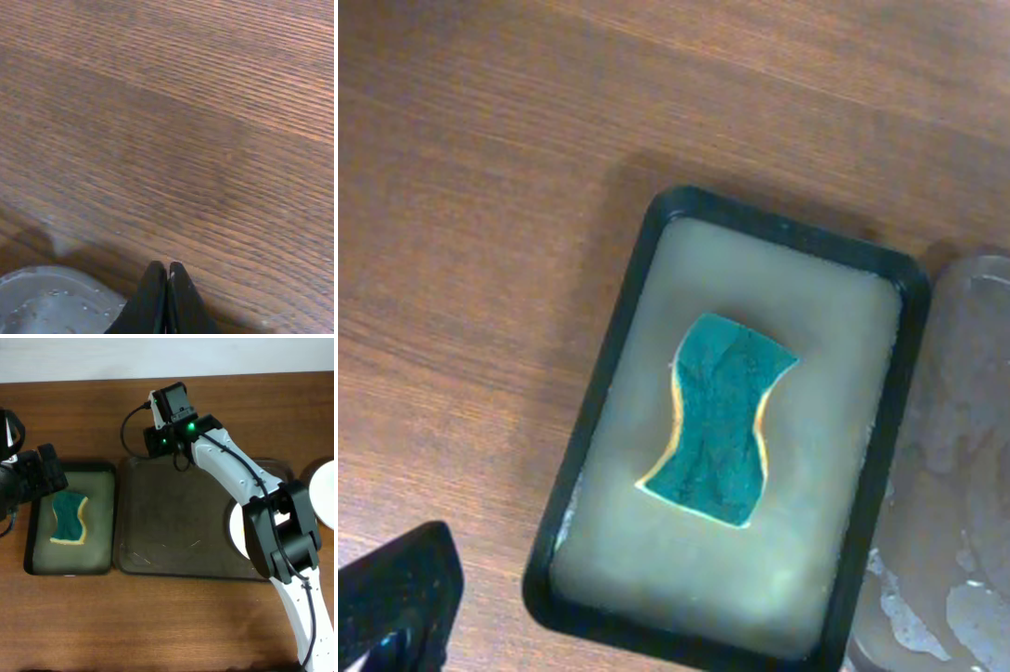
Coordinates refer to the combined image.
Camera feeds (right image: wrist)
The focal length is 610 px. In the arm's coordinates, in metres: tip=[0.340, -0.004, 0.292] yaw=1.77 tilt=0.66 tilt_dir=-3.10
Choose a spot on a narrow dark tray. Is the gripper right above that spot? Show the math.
Narrow dark tray: pixel (598, 404)
Where the gripper would land: (708, 481)
Offset right in the image: about -0.069 m
Offset up in the image: about 0.047 m
Image right, in the arm's axes = (cos(yaw), sin(yaw)) = (cos(1.77), sin(1.77)) = (-0.198, 0.980)
Image up, in the arm's axes = (-sin(yaw), cos(yaw)) = (-0.980, -0.198)
Move = offset right * image right + offset up * image up = -0.069 * (-0.198, 0.980) + 0.047 * (-0.980, -0.198) = (-0.032, -0.077) m
New position = tip + move = (0.340, -0.004) + (-0.032, -0.077) = (0.308, -0.081) m
Distance to move = sqrt((-0.032)^2 + (-0.077)^2) = 0.083 m
Lined up (within 0.02 m)? 0.083 >= 0.02, so no
